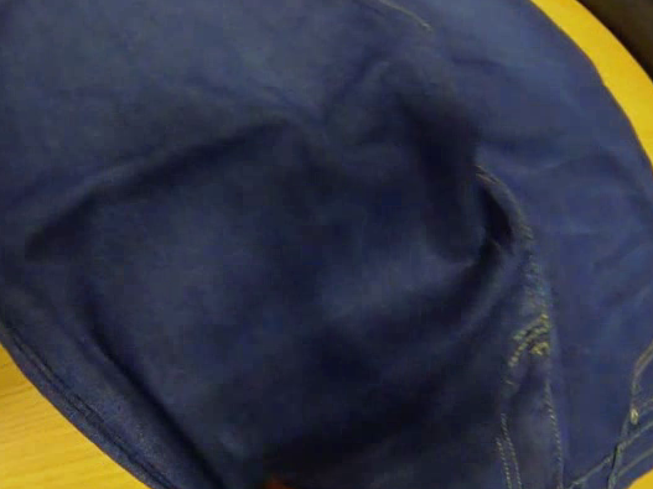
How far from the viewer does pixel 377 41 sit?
156mm

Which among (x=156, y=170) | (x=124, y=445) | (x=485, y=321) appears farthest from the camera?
(x=485, y=321)

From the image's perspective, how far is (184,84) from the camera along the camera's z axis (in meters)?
0.127

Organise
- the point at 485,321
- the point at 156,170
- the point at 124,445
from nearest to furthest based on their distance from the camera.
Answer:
the point at 124,445 → the point at 156,170 → the point at 485,321

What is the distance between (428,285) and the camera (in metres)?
0.137

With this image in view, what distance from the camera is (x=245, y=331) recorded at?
11.9cm

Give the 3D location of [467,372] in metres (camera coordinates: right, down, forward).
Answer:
(0.056, 0.050, 0.137)

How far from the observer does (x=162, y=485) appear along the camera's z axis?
91mm

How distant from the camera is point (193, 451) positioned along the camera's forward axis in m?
0.103

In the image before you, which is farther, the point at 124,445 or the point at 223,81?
the point at 223,81

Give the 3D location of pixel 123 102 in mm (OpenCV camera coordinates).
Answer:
(-65, -61, 120)

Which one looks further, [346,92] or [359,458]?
[346,92]

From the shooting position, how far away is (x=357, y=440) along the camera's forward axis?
0.122 metres

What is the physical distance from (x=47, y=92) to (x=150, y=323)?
10.7cm

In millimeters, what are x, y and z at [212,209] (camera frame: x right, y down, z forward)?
(-35, -13, 123)

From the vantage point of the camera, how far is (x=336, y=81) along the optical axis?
14.5cm

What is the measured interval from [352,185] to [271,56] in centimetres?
6.6

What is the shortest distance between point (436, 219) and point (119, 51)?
5.42 inches

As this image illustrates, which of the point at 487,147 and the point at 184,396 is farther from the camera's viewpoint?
the point at 487,147

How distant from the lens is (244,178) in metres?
0.128

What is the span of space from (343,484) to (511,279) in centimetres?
10.7

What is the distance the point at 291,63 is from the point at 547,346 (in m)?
0.165

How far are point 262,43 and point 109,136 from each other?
7.3 centimetres
